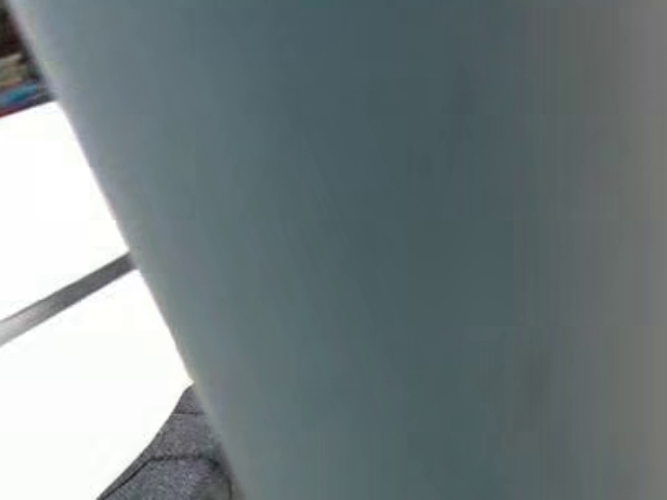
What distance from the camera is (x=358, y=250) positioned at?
0.047m

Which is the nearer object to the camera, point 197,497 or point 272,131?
point 272,131

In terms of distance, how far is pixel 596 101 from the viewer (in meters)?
0.043

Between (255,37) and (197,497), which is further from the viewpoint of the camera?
(197,497)

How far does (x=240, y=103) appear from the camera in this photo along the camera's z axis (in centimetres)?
4.6

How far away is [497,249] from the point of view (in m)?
0.045

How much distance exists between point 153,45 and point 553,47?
27 millimetres

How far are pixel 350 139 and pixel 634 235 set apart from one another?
21 mm

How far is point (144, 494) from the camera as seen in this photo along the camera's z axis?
0.068 m

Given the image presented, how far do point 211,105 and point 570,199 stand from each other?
25mm

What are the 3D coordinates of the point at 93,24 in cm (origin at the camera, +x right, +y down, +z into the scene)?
(-1.7, -1.6, 5.1)

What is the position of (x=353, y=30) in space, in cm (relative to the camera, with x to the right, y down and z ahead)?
(0.1, -1.3, 4.2)

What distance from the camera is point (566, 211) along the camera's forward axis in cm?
4.4

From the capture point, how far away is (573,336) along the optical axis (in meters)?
0.046

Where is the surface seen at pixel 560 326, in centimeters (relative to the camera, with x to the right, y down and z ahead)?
(1.6, 0.5, 4.6)

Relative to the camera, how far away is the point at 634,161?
1.72 inches

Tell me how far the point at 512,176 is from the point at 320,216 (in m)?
0.013

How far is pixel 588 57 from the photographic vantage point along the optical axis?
42 millimetres
